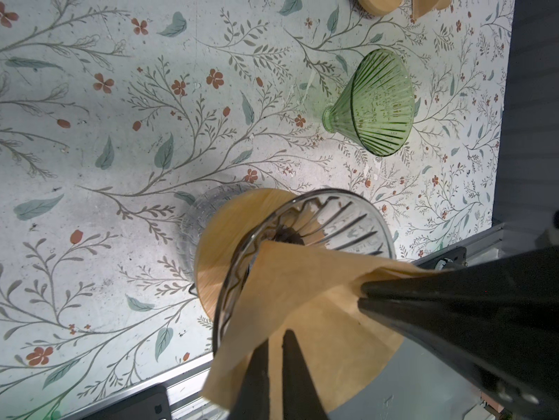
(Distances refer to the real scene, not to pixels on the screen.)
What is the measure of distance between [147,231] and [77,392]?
0.15 metres

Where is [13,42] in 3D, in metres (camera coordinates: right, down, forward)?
(-0.186, -0.110, 0.162)

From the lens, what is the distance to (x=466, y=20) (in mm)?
421

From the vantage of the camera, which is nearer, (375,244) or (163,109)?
(375,244)

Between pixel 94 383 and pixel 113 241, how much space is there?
126mm

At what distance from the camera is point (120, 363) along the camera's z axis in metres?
0.22

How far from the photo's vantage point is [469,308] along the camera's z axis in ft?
0.32

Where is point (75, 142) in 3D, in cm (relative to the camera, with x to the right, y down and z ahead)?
(-16.3, -5.0, 18.5)

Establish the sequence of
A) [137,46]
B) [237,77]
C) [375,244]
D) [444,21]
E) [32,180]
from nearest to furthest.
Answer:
[375,244] < [32,180] < [137,46] < [237,77] < [444,21]

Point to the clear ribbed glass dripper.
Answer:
(358, 218)

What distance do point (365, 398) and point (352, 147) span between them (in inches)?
16.18

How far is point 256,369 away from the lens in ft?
0.24

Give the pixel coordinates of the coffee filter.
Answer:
[303, 291]

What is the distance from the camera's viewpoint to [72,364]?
0.20 meters

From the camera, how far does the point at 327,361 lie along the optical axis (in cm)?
12.2

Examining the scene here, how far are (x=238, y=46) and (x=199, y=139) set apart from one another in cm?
9.7

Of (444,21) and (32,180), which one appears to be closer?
(32,180)

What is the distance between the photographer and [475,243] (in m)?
0.56

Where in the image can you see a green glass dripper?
(379, 105)

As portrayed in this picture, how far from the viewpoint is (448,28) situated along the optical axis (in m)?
0.40
